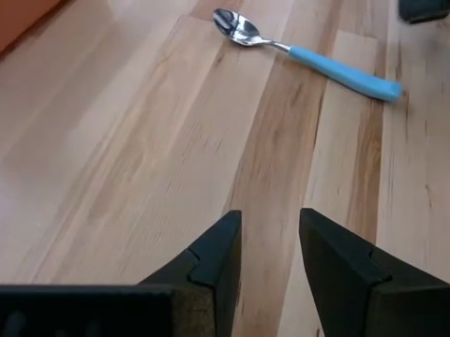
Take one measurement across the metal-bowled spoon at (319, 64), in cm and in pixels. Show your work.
Actual span ≈ 15.3 cm
Edges: (214, 18), (398, 98)
Span in pixels = √((398 - 214)² + (98 - 18)²) = 201 px
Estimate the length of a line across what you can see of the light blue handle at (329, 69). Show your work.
Actual span ≈ 8.7 cm
Edges: (288, 55), (399, 95)
Span in pixels = √((399 - 288)² + (95 - 55)²) = 118 px
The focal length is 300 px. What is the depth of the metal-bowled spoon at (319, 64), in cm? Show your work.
Depth = focal length × actual span / span in pixels = 300 × 15.3 / 201 = 22.8 cm
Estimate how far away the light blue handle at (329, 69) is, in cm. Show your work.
Depth = focal length × actual span / span in pixels = 300 × 8.7 / 118 = 22.1 cm
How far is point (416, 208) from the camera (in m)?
0.182
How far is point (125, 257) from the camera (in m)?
0.155
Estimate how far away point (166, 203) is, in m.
0.172
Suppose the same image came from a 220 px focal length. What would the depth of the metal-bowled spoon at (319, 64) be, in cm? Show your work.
Depth = focal length × actual span / span in pixels = 220 × 15.3 / 201 = 16.7 cm
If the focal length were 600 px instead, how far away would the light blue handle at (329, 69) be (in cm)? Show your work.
Depth = focal length × actual span / span in pixels = 600 × 8.7 / 118 = 44.2 cm
